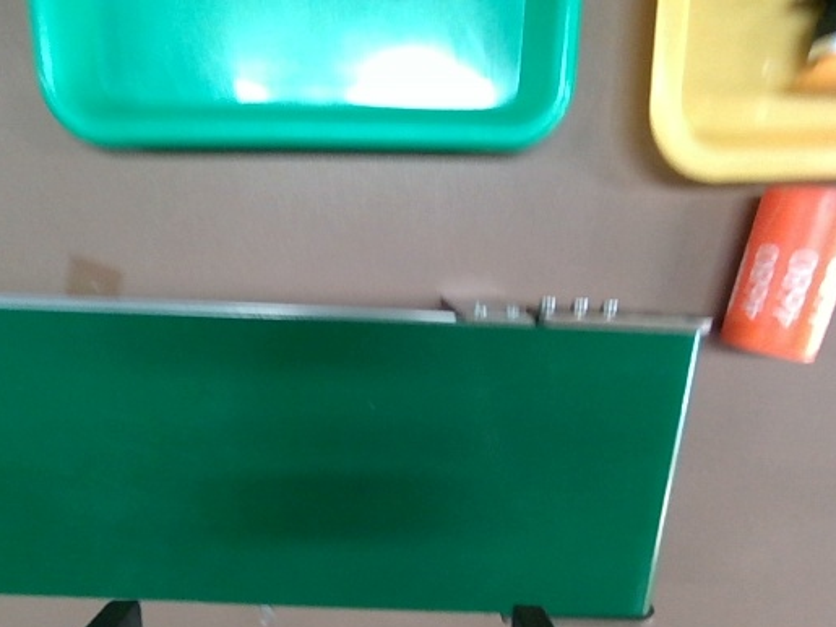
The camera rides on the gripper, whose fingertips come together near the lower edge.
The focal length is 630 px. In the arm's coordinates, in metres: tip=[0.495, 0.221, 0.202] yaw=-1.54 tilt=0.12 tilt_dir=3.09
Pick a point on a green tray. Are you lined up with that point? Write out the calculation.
Green tray: at (234, 73)
Going straight down, the gripper lands at: (350, 452)
Gap right in the picture ≈ -0.057 m
Gap up in the picture ≈ 0.179 m
Picture right, in the arm's axes = (cos(yaw), sin(yaw)) = (cos(-1.54), sin(-1.54)) = (0.031, -1.000)
Picture up, in the arm's axes = (-sin(yaw), cos(yaw)) = (1.000, 0.031)
Move = gap right × picture right + gap up × picture up = -0.057 × (0.031, -1.000) + 0.179 × (1.000, 0.031) = (0.177, 0.063) m
Goal = tip + move = (0.495, 0.221) + (0.177, 0.063) = (0.672, 0.284) m
Length of the move = √(0.177² + 0.063²) = 0.188 m
Lined up (within 0.02 m)? 0.188 ≥ 0.02, so no
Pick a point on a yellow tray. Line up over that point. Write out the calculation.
Yellow tray: at (729, 117)
Going straight down, the gripper lands at: (350, 452)
Gap right in the picture ≈ 0.195 m
Gap up in the picture ≈ 0.155 m
Picture right, in the arm's axes = (cos(yaw), sin(yaw)) = (cos(-1.54), sin(-1.54)) = (0.031, -1.000)
Picture up, in the arm's axes = (-sin(yaw), cos(yaw)) = (1.000, 0.031)
Move = gap right × picture right + gap up × picture up = 0.195 × (0.031, -1.000) + 0.155 × (1.000, 0.031) = (0.161, -0.190) m
Goal = tip + move = (0.495, 0.221) + (0.161, -0.190) = (0.656, 0.031) m
Length of the move = √(0.161² + (-0.190)²) = 0.249 m
Already lined up (within 0.02 m)? 0.249 ≥ 0.02, so no
